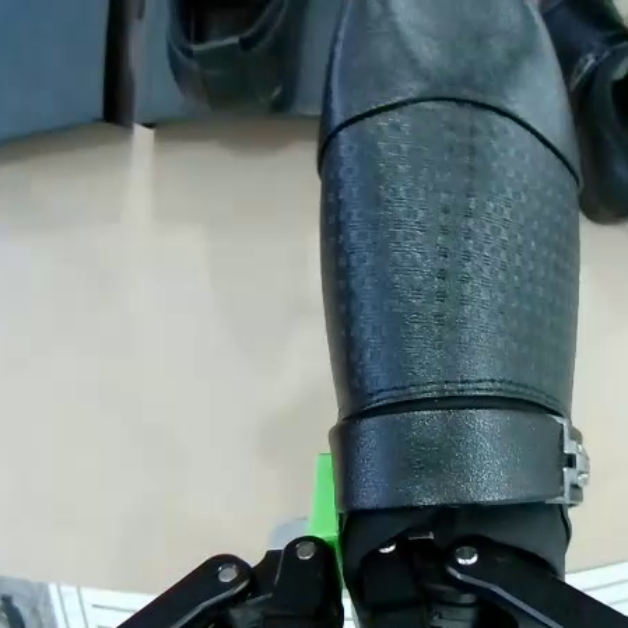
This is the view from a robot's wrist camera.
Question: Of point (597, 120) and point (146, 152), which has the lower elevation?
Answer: point (146, 152)

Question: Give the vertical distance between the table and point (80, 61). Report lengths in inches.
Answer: ~3.0 inches

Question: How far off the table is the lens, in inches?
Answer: ~14.9 inches

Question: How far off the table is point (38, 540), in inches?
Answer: ~0.0 inches

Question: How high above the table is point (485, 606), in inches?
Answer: ~11.3 inches

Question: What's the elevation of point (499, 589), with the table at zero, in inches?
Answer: ~11.5 inches

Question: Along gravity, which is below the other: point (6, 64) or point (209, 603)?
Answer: point (6, 64)

